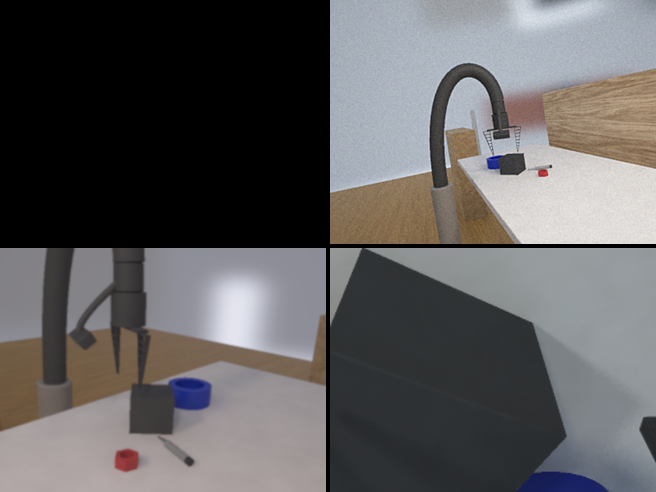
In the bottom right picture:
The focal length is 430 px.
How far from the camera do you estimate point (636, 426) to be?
27.2 cm

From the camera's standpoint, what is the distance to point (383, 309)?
15.8 centimetres

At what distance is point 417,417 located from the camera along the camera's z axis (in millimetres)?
145

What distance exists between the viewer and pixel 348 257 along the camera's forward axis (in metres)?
0.189

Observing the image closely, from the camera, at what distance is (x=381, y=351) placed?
13.8 cm

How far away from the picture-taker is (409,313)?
6.49 inches
